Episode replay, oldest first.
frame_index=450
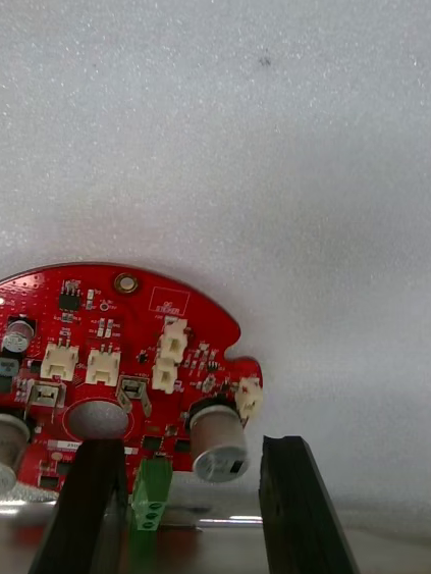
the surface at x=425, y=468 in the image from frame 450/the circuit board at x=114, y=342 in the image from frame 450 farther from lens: surface at x=425, y=468 in the image from frame 450
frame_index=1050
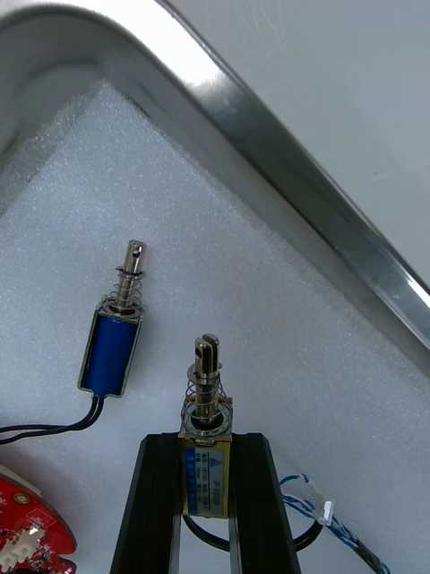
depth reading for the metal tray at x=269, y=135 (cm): 8.4
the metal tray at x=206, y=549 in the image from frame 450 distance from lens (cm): 14.5
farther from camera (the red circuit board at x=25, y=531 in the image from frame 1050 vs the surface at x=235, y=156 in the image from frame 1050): red circuit board at x=25, y=531 in the image from frame 1050
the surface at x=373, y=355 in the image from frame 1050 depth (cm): 13.6
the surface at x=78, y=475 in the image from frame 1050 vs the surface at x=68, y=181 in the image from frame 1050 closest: surface at x=68, y=181 in the image from frame 1050
